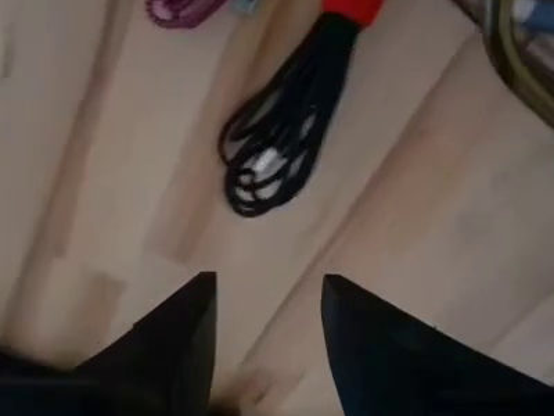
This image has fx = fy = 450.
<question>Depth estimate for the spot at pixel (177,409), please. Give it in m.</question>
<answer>0.060 metres.</answer>
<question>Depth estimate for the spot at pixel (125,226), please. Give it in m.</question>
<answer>0.248 metres.</answer>
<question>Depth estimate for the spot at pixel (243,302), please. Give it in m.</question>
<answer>0.279 metres.</answer>
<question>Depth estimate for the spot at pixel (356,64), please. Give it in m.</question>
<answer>0.204 metres.</answer>
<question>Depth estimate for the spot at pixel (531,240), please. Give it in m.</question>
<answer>0.256 metres.</answer>
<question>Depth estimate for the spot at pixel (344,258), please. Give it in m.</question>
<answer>0.261 metres.</answer>
